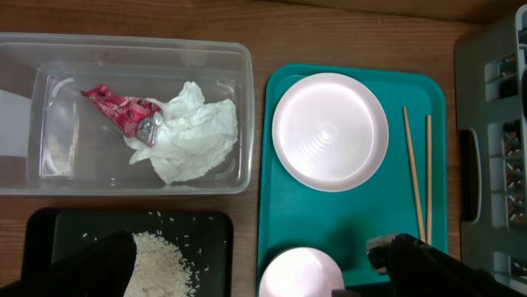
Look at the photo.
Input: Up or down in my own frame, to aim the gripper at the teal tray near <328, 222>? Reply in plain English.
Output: In gripper coordinates, the vertical direction toward the teal tray near <328, 222> is down.
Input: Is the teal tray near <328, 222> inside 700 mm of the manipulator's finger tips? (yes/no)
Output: yes
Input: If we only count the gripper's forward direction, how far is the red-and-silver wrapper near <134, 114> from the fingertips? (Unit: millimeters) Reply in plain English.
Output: Along where the gripper points, the separation between its tips and the red-and-silver wrapper near <134, 114> is 269 mm.
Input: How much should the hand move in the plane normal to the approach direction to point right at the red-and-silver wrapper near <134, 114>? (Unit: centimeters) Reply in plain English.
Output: To center the red-and-silver wrapper near <134, 114> on the tool axis, the gripper moves 17 cm left and 4 cm down.
